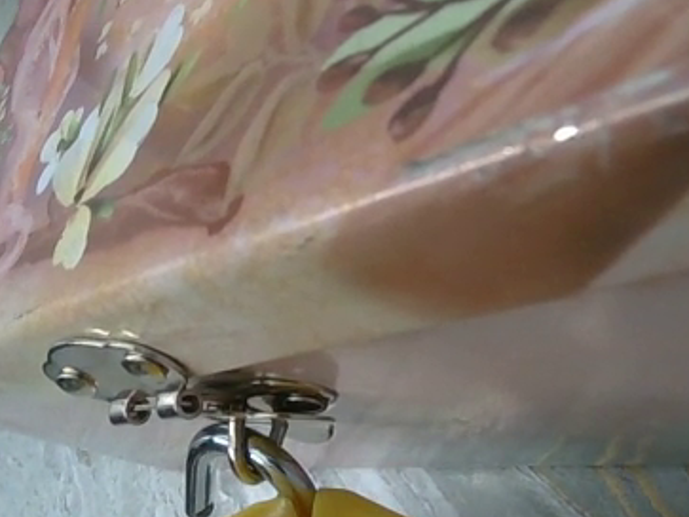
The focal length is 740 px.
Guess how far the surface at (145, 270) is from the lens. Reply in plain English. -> Its depth is about 0.062 m.
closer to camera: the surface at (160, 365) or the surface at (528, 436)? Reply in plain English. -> The surface at (160, 365) is the nearer one.
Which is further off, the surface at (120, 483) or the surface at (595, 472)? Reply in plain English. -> The surface at (120, 483) is deeper.
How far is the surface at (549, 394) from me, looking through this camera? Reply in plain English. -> Depth: 0.079 m.
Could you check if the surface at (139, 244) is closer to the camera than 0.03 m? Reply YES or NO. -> NO.
